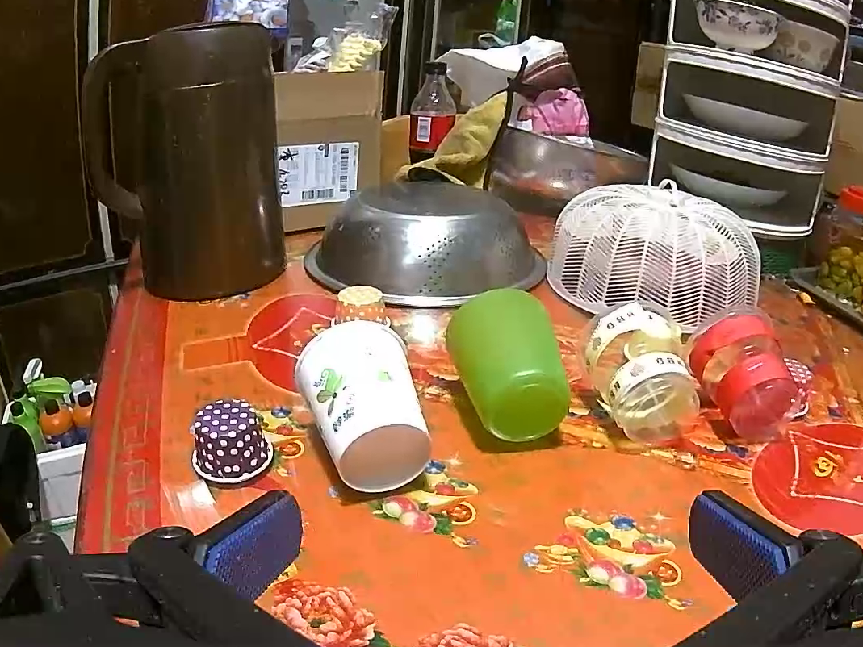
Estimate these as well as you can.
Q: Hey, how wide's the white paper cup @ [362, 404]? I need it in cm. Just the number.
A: 6
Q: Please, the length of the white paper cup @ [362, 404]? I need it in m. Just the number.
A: 0.10
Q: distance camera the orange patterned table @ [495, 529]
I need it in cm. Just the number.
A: 31
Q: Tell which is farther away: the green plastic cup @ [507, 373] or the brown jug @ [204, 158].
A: brown jug
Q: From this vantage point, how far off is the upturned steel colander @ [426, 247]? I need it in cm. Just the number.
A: 55
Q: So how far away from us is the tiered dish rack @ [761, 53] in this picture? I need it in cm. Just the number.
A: 59
